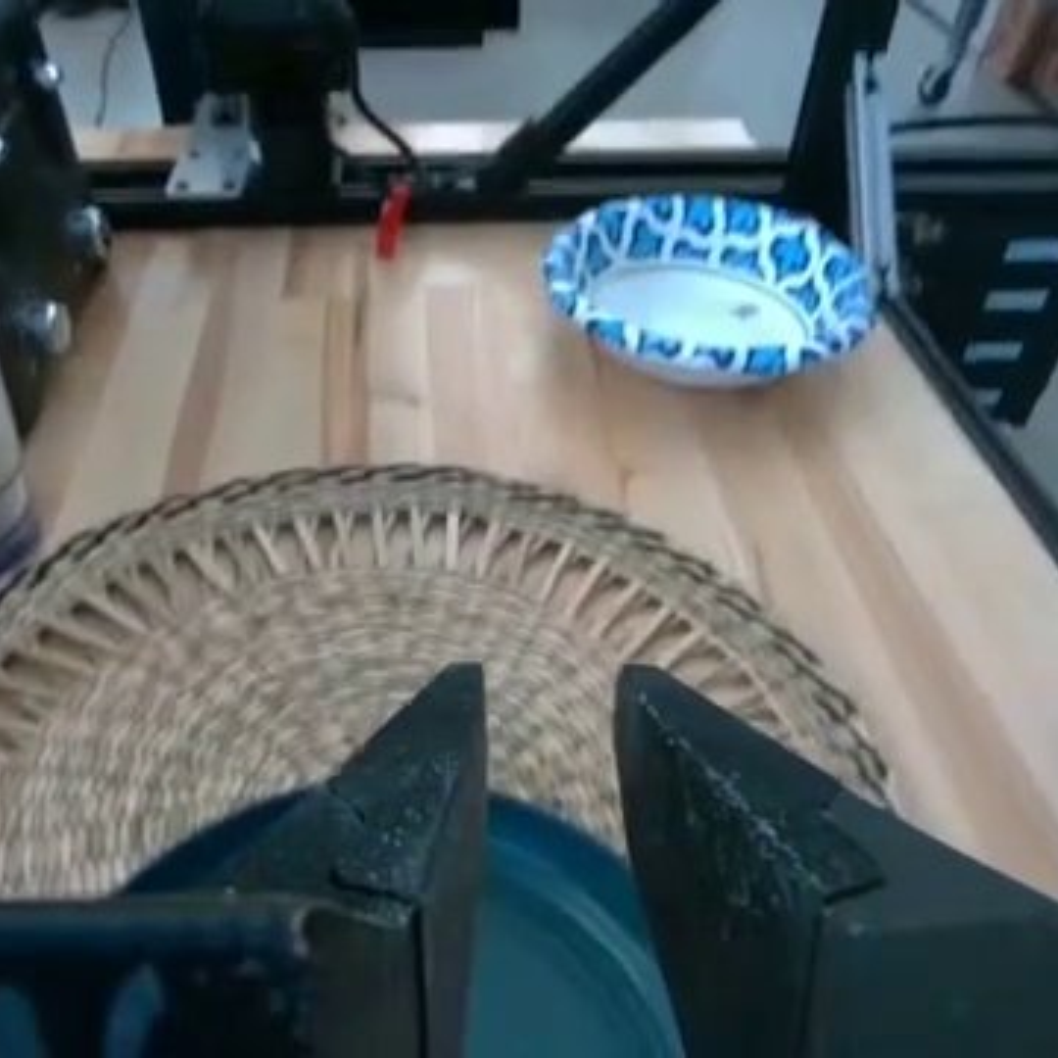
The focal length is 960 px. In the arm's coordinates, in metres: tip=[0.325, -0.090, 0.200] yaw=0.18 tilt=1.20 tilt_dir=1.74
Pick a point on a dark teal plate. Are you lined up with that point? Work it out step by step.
Dark teal plate: at (565, 980)
Where the gripper would land if lowered vertically: below the picture
Gap right in the picture ≈ 0.024 m
Gap up in the picture ≈ 0.052 m
Picture right, in the arm's axes = (cos(yaw), sin(yaw)) = (cos(0.18), sin(0.18)) = (0.984, 0.179)
Picture up, in the arm's axes = (-sin(yaw), cos(yaw)) = (-0.179, 0.984)
Move = gap right × picture right + gap up × picture up = 0.024 × (0.984, 0.179) + 0.052 × (-0.179, 0.984) = (0.014, 0.055) m
New position = tip + move = (0.325, -0.090) + (0.014, 0.055) = (0.339, -0.035) m
Distance to move = √(0.014² + 0.055²) = 0.057 m
Lined up (within 0.02 m)? 0.057 ≥ 0.02, so no
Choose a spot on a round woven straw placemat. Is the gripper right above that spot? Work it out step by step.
Round woven straw placemat: at (186, 662)
Where the gripper would land if lowered vertically: below the picture
Gap right in the picture ≈ -0.114 m
Gap up in the picture ≈ 0.174 m
Picture right, in the arm's axes = (cos(yaw), sin(yaw)) = (cos(0.18), sin(0.18)) = (0.984, 0.179)
Picture up, in the arm's axes = (-sin(yaw), cos(yaw)) = (-0.179, 0.984)
Move = gap right × picture right + gap up × picture up = -0.114 × (0.984, 0.179) + 0.174 × (-0.179, 0.984) = (-0.143, 0.151) m
New position = tip + move = (0.325, -0.090) + (-0.143, 0.151) = (0.182, 0.061) m
Distance to move = √((-0.143)² + 0.151²) = 0.208 m
Lined up (within 0.02 m)? 0.208 ≥ 0.02, so no
